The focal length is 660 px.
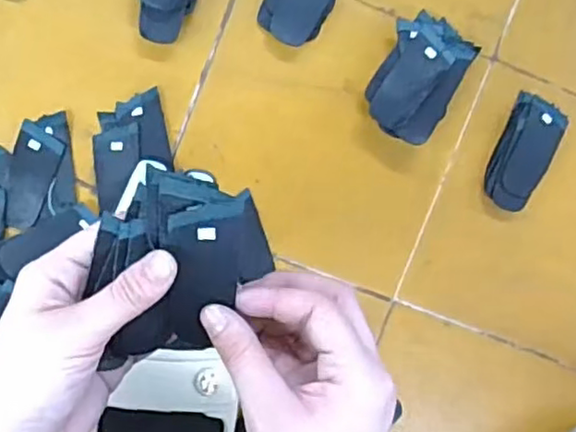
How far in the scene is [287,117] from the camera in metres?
0.492

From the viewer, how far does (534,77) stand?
0.527 m

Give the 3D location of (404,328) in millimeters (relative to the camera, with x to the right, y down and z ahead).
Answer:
(91, 88, 533)

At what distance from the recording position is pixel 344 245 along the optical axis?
0.516m

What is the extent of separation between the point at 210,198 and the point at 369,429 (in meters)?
0.118

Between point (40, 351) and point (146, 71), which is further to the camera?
point (146, 71)

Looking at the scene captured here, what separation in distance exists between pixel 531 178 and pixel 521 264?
0.076 metres

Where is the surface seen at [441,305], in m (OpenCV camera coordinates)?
(0.121, 0.070, 0.542)

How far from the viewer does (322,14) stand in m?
0.474

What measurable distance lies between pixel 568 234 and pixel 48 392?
433 mm

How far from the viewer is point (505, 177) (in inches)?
20.43

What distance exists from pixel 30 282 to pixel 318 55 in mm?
288

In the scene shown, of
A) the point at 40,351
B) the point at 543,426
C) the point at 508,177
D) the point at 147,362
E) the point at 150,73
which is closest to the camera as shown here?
the point at 40,351

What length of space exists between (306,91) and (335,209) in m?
0.091

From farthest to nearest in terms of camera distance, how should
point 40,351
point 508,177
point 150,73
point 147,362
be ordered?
point 508,177 > point 150,73 > point 147,362 > point 40,351

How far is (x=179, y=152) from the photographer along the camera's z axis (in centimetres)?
48.0

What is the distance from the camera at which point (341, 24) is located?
494 millimetres

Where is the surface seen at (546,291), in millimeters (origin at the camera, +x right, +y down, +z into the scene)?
(209, 61, 565)

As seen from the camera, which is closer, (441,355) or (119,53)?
(119,53)

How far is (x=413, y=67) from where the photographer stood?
48.0 centimetres

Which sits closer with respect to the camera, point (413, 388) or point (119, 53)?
point (119, 53)

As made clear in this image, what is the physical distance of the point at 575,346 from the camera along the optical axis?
1.895 ft

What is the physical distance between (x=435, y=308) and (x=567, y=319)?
118 millimetres
